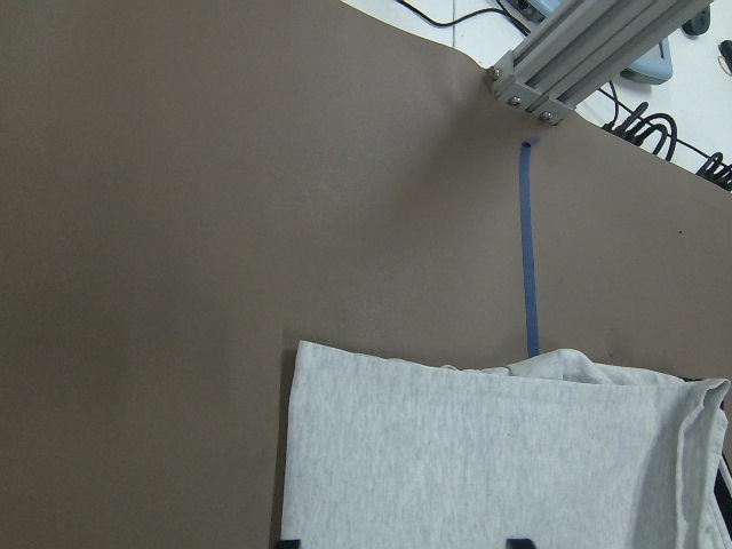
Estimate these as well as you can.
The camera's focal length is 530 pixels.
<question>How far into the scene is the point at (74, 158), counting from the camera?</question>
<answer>26.0 centimeters</answer>
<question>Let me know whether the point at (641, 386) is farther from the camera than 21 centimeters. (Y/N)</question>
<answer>Y</answer>
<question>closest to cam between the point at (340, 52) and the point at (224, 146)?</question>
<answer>the point at (224, 146)</answer>
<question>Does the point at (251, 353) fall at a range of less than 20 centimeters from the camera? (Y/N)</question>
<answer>N</answer>
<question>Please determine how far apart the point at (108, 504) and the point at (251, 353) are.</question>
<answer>8.8 centimeters</answer>
